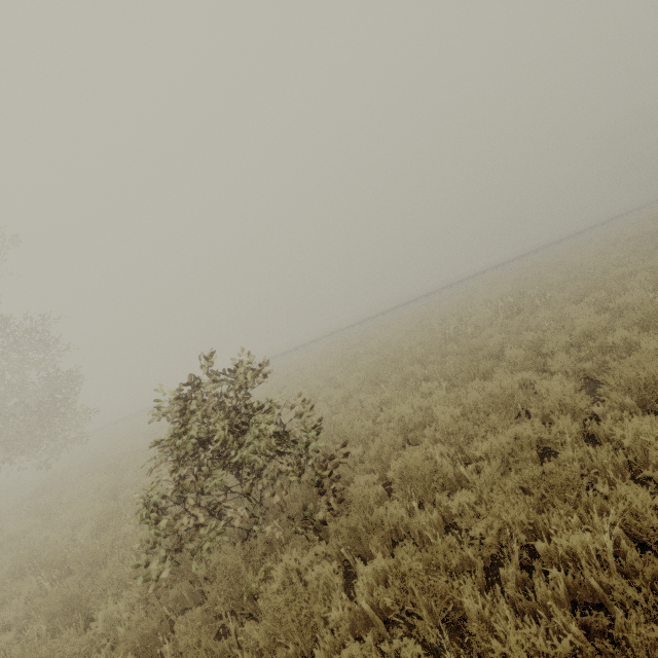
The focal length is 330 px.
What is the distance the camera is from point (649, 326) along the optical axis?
22.0 feet

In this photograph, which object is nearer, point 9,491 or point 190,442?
point 190,442

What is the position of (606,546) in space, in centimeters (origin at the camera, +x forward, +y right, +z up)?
(299, 252, -197)

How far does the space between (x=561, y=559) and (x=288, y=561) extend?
2.94m

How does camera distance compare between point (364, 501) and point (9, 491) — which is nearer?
point (364, 501)

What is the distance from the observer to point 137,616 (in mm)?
4297

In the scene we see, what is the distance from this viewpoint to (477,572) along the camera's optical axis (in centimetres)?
308

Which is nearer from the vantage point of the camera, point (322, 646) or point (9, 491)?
point (322, 646)

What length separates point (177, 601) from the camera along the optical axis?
15.4 feet

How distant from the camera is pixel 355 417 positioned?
801 centimetres

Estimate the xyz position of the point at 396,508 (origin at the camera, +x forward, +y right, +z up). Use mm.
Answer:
(4535, 928, -2473)

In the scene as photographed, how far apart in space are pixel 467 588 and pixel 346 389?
9032 mm

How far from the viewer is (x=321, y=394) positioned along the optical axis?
36.4 feet

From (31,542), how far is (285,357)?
1971cm

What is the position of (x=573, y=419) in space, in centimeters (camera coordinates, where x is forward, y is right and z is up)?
(503, 373, -139)

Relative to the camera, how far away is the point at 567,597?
2.76 meters

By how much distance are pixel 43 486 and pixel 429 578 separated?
703 inches

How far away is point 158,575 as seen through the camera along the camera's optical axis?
4.34m

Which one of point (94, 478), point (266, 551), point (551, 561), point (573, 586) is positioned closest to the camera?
point (573, 586)

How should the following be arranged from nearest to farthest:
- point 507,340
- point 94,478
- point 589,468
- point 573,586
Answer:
point 573,586 → point 589,468 → point 507,340 → point 94,478

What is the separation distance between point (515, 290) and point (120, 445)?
874 inches

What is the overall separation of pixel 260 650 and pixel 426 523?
2227 mm

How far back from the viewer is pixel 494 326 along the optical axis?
10.8 metres
